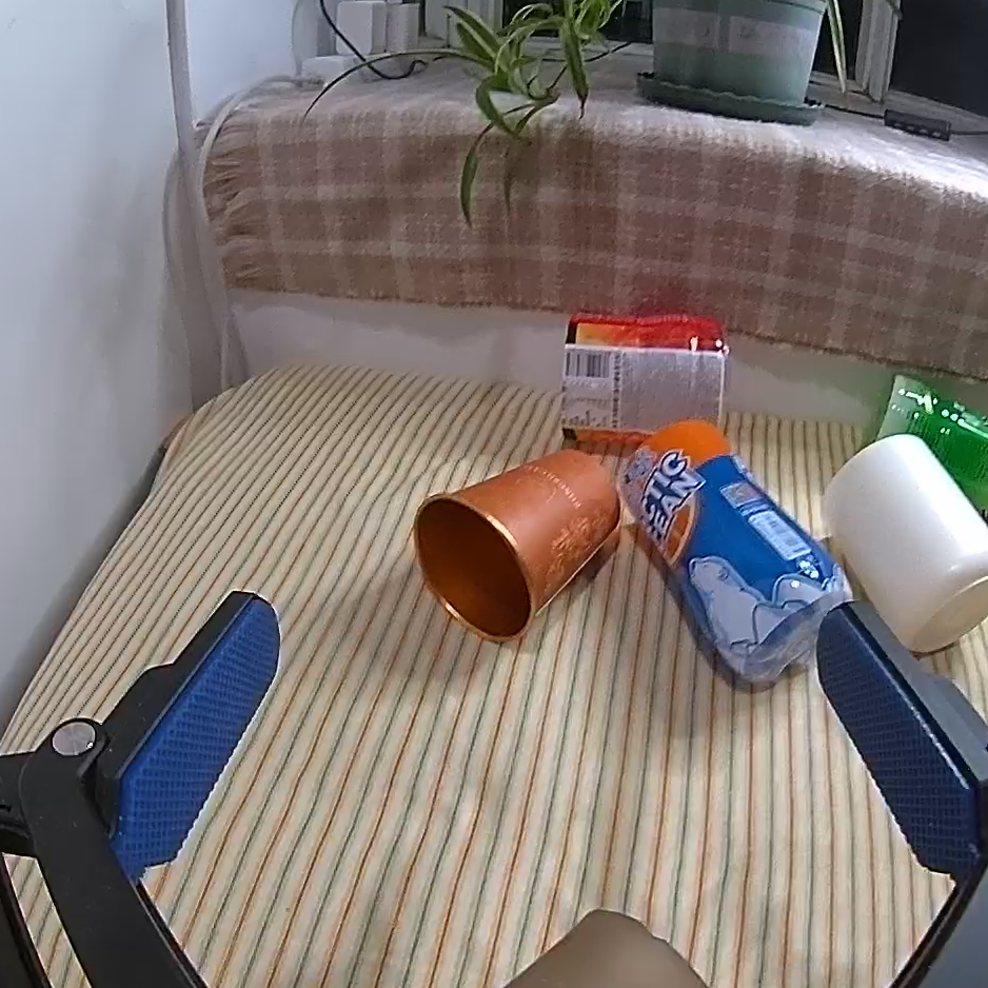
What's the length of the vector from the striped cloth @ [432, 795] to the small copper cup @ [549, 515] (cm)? 13.1
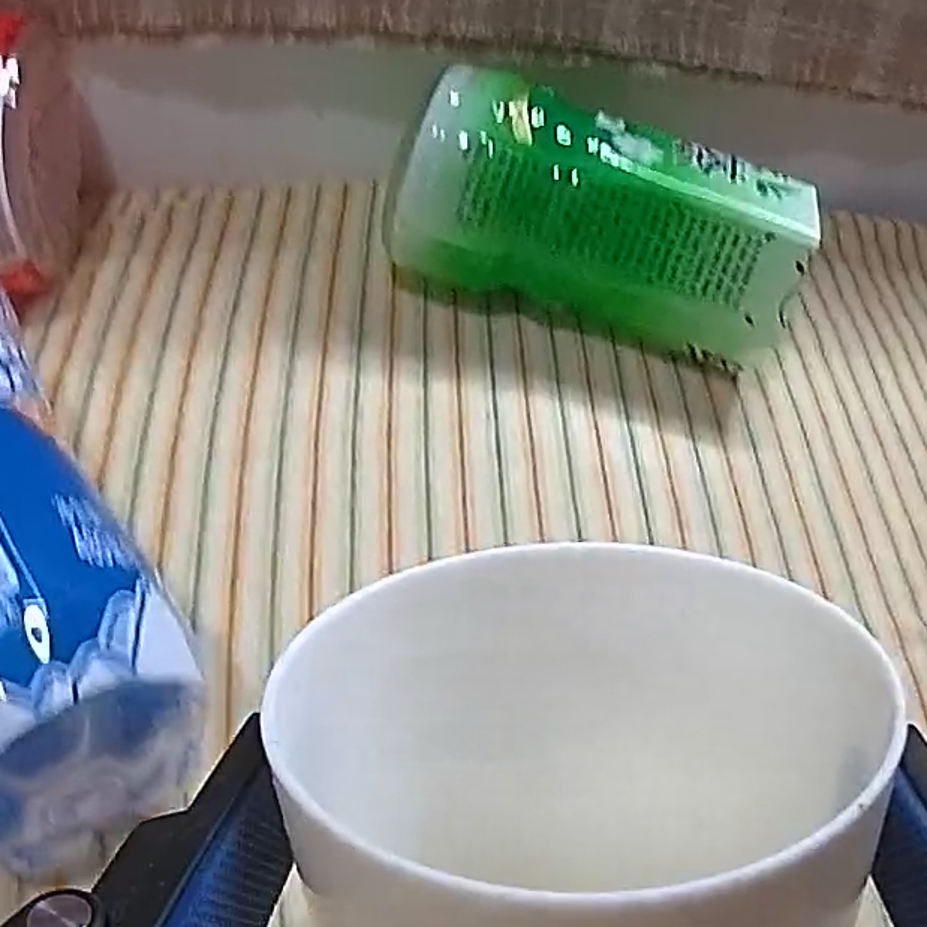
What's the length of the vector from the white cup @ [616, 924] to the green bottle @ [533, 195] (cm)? 20.6
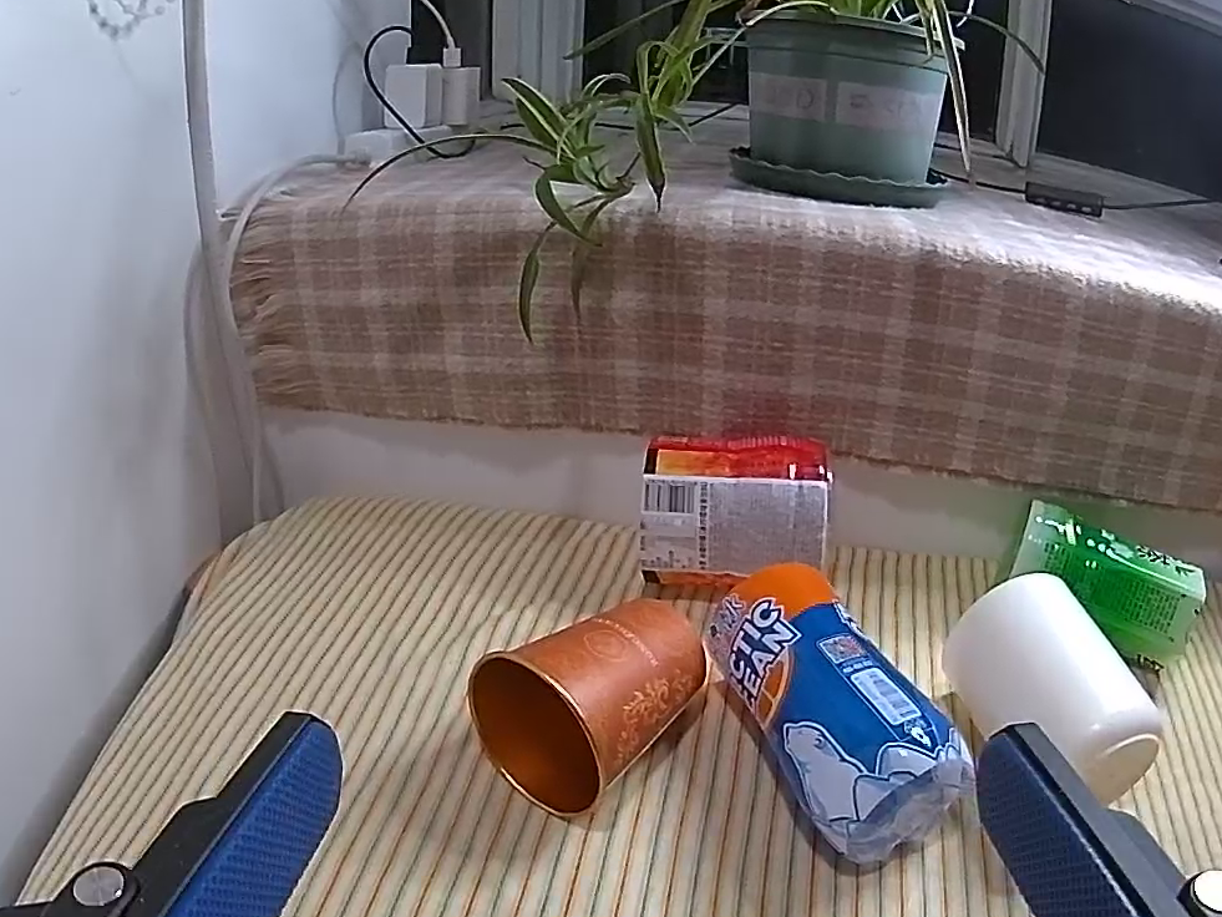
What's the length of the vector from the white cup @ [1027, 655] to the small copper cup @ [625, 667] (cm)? 17.0
